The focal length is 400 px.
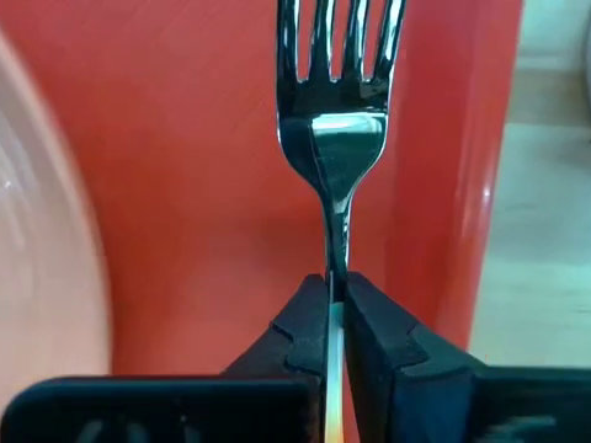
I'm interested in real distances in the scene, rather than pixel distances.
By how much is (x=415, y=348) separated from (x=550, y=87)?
0.094m

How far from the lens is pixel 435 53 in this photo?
0.103 m

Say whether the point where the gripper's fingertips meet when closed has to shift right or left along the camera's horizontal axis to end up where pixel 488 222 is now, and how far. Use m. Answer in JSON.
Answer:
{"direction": "right", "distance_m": 0.040}

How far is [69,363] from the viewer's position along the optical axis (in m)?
0.135

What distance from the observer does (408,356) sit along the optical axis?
64mm

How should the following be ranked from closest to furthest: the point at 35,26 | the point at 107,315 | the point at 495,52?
the point at 495,52
the point at 35,26
the point at 107,315

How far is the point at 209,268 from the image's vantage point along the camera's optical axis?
0.130m

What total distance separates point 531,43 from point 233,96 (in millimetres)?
86

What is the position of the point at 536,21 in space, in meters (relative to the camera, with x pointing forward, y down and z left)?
(0.111, -0.056, -0.067)

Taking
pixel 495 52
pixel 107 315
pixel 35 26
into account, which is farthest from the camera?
pixel 107 315

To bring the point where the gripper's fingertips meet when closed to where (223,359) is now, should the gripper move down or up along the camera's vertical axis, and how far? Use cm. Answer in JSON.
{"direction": "down", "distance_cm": 2.9}

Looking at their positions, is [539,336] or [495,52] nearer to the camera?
[495,52]

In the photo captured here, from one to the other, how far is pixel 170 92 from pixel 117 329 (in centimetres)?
8.1

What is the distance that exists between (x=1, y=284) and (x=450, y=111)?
144 millimetres

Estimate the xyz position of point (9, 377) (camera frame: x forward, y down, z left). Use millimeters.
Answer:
(136, 53, 98)

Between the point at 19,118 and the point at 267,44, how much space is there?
7.8 cm

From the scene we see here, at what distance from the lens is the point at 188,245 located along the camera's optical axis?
12.8cm

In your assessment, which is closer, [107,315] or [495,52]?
[495,52]

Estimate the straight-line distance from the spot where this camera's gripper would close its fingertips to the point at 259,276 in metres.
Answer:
0.031

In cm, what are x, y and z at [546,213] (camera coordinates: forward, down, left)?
(12.4, -0.3, -7.8)

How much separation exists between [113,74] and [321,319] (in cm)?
9.3

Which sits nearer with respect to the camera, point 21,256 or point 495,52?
point 495,52

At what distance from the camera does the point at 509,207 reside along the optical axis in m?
0.124

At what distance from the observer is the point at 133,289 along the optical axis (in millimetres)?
133

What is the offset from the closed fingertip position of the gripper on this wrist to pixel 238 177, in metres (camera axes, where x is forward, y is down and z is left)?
(0.014, -0.032, 0.028)

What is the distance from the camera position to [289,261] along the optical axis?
12.9cm

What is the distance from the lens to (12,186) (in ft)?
0.386
